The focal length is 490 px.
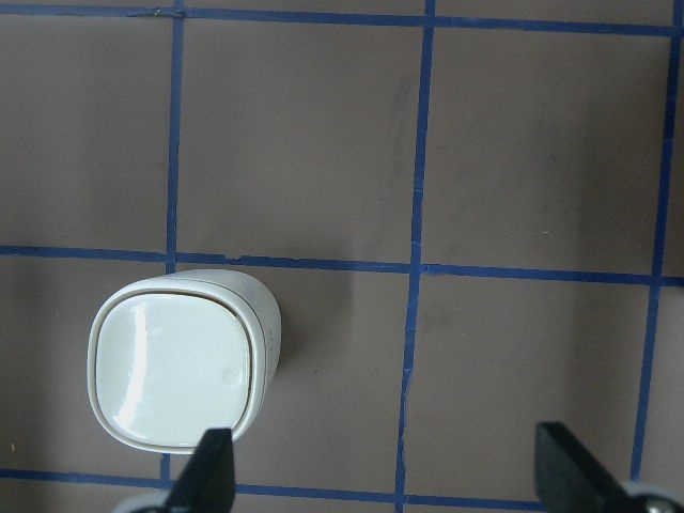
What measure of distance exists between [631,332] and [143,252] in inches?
19.41

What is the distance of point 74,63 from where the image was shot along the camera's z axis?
0.48 metres

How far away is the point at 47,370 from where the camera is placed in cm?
50.9

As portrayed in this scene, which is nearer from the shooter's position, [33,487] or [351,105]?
[351,105]

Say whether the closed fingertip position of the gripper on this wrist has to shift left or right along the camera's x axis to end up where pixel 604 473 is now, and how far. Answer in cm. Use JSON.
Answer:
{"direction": "right", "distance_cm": 4.9}

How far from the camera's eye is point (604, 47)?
46.9 centimetres

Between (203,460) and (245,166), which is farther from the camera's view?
(245,166)

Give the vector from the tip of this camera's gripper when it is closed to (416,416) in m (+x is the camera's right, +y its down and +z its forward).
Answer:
(0.058, 0.106, 0.343)

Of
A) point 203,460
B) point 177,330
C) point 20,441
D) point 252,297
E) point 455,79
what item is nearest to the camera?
point 203,460

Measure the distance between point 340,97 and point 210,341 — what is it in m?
0.26

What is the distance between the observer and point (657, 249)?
48.3cm

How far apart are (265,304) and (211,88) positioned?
21.9 centimetres

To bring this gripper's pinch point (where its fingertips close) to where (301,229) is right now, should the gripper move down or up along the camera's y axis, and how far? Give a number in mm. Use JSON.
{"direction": "up", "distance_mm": 84}

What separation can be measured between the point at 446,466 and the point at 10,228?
19.88 inches

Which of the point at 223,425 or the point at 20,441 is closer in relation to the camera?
the point at 223,425

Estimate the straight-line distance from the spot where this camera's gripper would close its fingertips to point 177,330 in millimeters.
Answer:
243

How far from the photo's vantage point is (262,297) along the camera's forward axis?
442mm

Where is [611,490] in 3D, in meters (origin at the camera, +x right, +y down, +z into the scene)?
(0.060, 0.054, 0.111)

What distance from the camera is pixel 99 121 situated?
48.6 cm

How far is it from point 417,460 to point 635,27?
0.47m

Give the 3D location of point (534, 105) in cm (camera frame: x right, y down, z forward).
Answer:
(18.0, -14.3, 47.5)

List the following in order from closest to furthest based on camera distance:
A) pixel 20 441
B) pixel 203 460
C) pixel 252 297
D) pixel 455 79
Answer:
1. pixel 203 460
2. pixel 252 297
3. pixel 455 79
4. pixel 20 441

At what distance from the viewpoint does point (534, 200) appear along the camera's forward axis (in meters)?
0.48

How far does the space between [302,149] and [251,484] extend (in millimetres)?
348

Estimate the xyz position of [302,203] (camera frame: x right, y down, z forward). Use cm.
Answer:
(-4.5, -4.9, 48.8)

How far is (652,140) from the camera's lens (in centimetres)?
47.5

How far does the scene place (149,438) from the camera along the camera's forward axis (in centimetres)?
36.7
